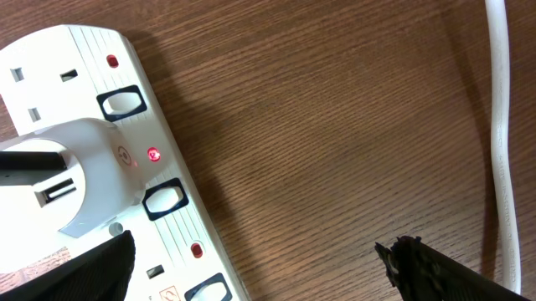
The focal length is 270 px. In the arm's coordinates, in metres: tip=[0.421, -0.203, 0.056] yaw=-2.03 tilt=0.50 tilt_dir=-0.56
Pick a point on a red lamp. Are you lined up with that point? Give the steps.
Red lamp: pixel (154, 154)
Where the gripper would land: (259, 216)
Gap right in the image ≈ -0.055 m
Gap up in the image ≈ 0.035 m
Image right, in the arm's axes = (cos(yaw), sin(yaw)) = (cos(-2.03), sin(-2.03)) = (-0.443, -0.896)
Image up, in the arm's axes = (-sin(yaw), cos(yaw)) = (0.896, -0.443)
Move = gap right * image right + gap up * image up = -0.055 * (-0.443, -0.896) + 0.035 * (0.896, -0.443) = (0.056, 0.034) m
Target = tip + move = (0.421, -0.203) + (0.056, 0.034) = (0.477, -0.169) m
Distance to move = sqrt(0.056^2 + 0.034^2) = 0.066 m
Lined up (within 0.02 m)? 0.066 >= 0.02, so no
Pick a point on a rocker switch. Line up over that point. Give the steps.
Rocker switch: pixel (164, 199)
Where the gripper would land: (259, 216)
Gap right in the image ≈ -0.050 m
Gap up in the image ≈ 0.012 m
Image right, in the arm's axes = (cos(yaw), sin(yaw)) = (cos(-2.03), sin(-2.03)) = (-0.443, -0.896)
Image up, in the arm's axes = (-sin(yaw), cos(yaw)) = (0.896, -0.443)
Move = gap right * image right + gap up * image up = -0.050 * (-0.443, -0.896) + 0.012 * (0.896, -0.443) = (0.033, 0.039) m
Target = tip + move = (0.421, -0.203) + (0.033, 0.039) = (0.454, -0.164) m
Distance to move = sqrt(0.033^2 + 0.039^2) = 0.051 m
Already lined up (within 0.02 m)? 0.051 >= 0.02, so no
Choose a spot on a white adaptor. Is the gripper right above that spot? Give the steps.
White adaptor: pixel (68, 167)
Where the gripper would land: (259, 216)
Gap right in the image ≈ -0.075 m
Gap up in the image ≈ 0.028 m
Image right, in the arm's axes = (cos(yaw), sin(yaw)) = (cos(-2.03), sin(-2.03)) = (-0.443, -0.896)
Image up, in the arm's axes = (-sin(yaw), cos(yaw)) = (0.896, -0.443)
Move = gap right * image right + gap up * image up = -0.075 * (-0.443, -0.896) + 0.028 * (0.896, -0.443) = (0.058, 0.055) m
Target = tip + move = (0.421, -0.203) + (0.058, 0.055) = (0.479, -0.148) m
Distance to move = sqrt(0.058^2 + 0.055^2) = 0.080 m
Lined up (within 0.02 m)? 0.080 >= 0.02, so no
